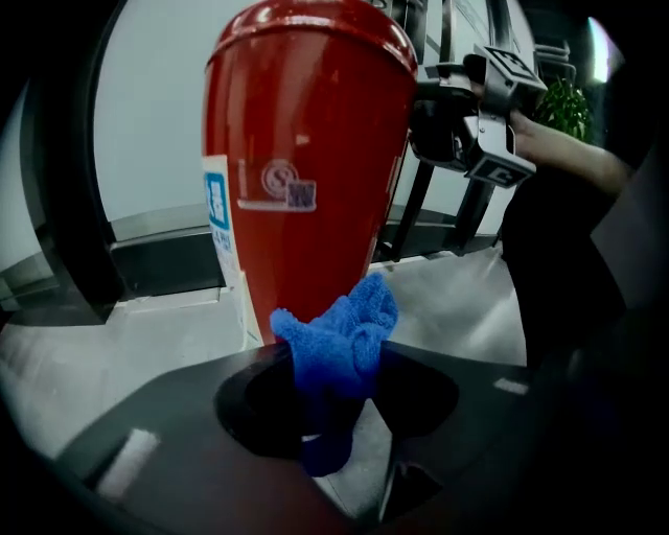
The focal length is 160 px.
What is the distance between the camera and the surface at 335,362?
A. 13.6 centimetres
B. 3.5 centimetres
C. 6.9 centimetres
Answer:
C
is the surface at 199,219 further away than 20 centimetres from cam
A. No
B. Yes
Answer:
B
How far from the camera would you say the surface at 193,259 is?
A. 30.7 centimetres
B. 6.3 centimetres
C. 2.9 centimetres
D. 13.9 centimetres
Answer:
A
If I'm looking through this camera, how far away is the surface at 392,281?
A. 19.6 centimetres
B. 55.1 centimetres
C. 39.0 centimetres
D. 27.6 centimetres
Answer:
B
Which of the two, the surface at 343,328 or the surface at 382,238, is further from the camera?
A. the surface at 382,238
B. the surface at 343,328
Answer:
A
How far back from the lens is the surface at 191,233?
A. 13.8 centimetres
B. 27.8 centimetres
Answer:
B
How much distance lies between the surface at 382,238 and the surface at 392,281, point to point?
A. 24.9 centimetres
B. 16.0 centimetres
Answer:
B
